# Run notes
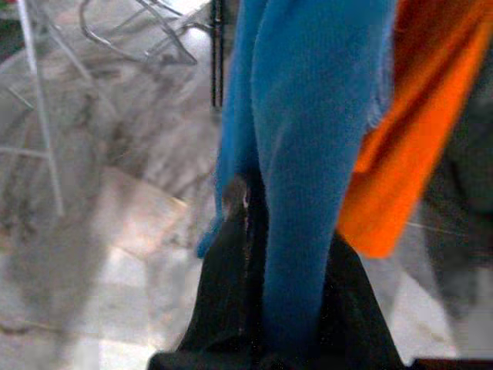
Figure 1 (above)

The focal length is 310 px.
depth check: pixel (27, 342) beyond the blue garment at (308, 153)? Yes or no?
yes

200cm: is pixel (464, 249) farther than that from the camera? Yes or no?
no

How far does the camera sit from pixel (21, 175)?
approx. 101.9cm

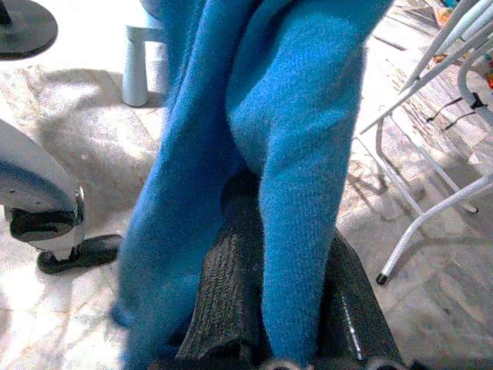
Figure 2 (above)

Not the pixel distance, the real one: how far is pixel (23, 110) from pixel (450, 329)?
approx. 138.5cm

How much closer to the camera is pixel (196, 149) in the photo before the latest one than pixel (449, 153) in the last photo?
17.9cm

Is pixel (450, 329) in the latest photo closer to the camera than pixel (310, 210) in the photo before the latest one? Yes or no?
no

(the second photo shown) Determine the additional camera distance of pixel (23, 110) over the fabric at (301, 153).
approx. 84.1cm

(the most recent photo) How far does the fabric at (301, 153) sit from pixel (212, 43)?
approx. 3.4cm

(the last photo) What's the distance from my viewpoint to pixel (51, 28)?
approx. 105.7cm

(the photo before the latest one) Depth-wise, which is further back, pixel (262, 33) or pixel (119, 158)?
pixel (119, 158)

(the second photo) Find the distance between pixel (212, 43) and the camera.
approx. 7.0cm

